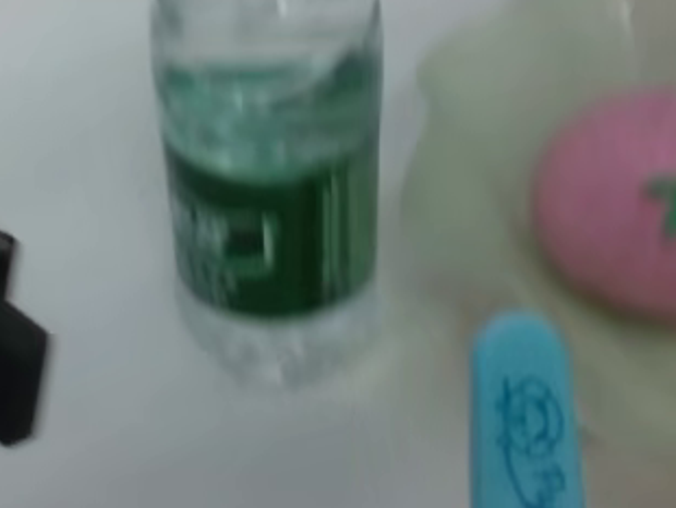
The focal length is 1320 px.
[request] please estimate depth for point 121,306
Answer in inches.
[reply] 16.1 in
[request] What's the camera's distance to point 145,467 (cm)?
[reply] 36.6 cm
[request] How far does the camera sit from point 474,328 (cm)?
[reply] 40.3 cm
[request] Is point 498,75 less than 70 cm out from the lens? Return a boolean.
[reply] True
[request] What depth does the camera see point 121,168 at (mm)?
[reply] 453 mm
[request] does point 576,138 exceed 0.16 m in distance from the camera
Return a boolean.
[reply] True
